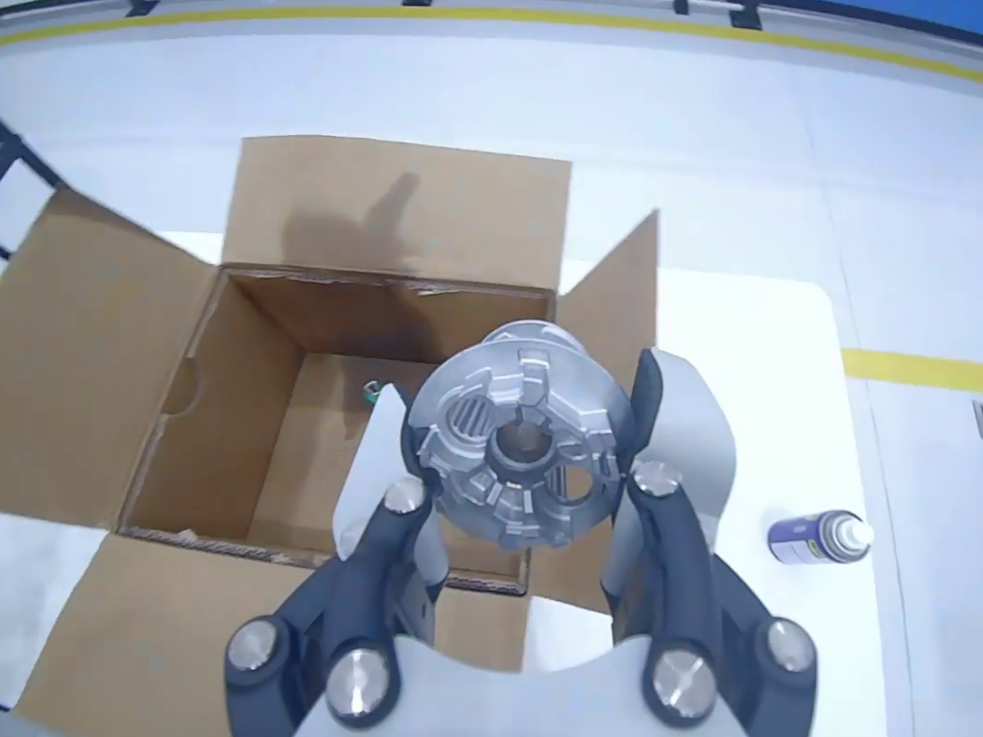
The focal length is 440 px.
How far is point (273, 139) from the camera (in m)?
0.378
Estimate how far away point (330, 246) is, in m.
0.369
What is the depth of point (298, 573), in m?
0.279
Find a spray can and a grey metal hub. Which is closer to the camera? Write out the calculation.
Spray can: at (812, 535), depth ≈ 38.5 cm
Grey metal hub: at (520, 453), depth ≈ 11.1 cm
Compare the depths: 11.1 < 38.5
Closer to the camera: grey metal hub
